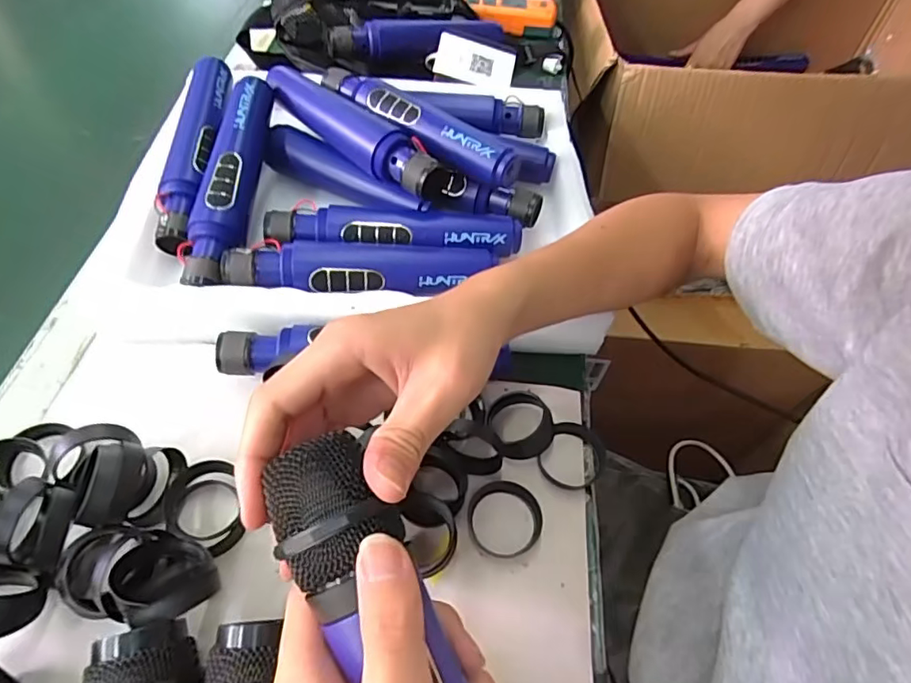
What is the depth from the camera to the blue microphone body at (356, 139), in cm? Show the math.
Edges: (265, 77), (439, 187)
Physical span across the line of sight ~ 16.2 cm
Span in pixels = sqrt((439 - 265)**2 + (187 - 77)**2) = 206 px
Focal length ~ 540 px
Depth = focal length * physical span / span in pixels = 540 * 16.2 / 206 = 42.5 cm
